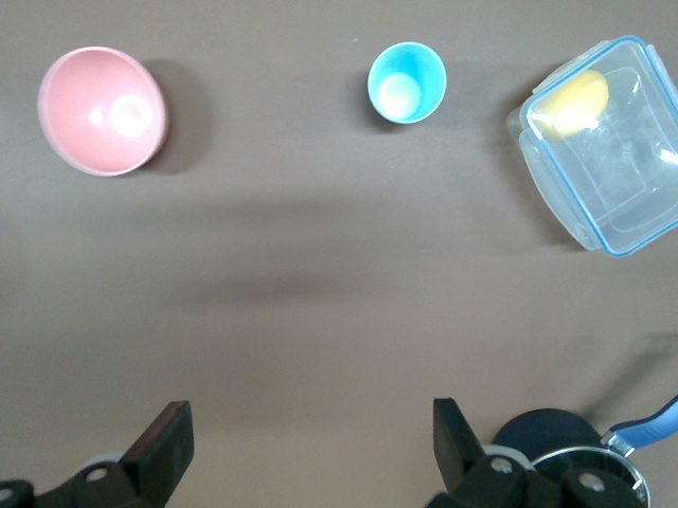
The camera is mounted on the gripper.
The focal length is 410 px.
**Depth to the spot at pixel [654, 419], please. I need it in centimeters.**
46.8 centimeters.

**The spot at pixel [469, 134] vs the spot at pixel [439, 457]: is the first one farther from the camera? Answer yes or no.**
Yes.

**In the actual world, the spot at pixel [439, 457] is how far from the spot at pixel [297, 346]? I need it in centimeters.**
43.3 centimeters.

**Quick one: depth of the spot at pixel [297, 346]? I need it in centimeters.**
56.1 centimeters.

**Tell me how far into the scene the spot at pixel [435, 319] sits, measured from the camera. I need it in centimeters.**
54.6 centimeters.

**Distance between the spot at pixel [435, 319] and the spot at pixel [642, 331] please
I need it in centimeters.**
27.4 centimeters.

